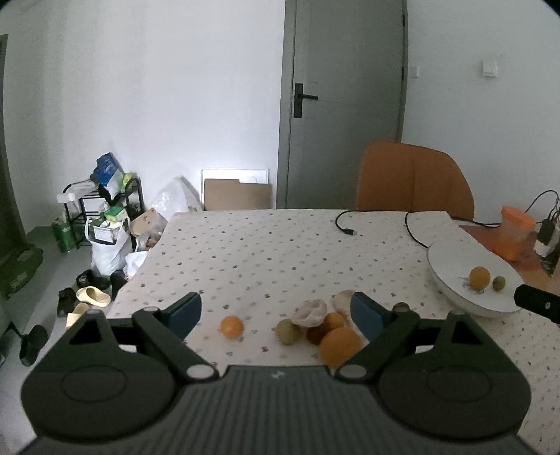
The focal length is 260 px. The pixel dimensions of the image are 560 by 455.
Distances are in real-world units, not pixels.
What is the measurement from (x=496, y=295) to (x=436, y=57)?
149.7 centimetres

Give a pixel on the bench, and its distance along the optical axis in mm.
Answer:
[265,252], 428 mm

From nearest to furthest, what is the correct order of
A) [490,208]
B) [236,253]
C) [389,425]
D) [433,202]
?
1. [389,425]
2. [236,253]
3. [433,202]
4. [490,208]

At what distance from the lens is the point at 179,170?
1659mm

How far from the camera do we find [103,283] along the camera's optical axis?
1.33 meters

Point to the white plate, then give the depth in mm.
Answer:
(451, 260), 387 mm

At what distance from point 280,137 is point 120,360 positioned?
1.68 meters

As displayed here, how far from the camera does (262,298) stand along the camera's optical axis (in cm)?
32.9

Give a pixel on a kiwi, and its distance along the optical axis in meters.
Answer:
(288, 331), 0.254 meters

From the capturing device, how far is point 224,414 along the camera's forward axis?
4.3cm

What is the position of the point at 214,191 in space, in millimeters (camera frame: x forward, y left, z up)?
(1675, 431, 286)

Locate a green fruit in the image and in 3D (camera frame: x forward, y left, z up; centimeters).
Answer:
(498, 283), at (30.5, -35.6, -8.0)

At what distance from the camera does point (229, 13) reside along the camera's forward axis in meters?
1.20

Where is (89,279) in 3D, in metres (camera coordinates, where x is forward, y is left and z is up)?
(1.290, 1.186, -0.283)

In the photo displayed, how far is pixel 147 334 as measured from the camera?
0.07 m

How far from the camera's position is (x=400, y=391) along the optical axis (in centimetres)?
4.8

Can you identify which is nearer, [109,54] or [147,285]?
[147,285]

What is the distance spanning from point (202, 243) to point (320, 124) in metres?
1.41

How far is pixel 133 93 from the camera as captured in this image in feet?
4.50

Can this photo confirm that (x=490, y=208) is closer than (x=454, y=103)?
Yes

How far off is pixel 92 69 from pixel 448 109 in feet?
7.66
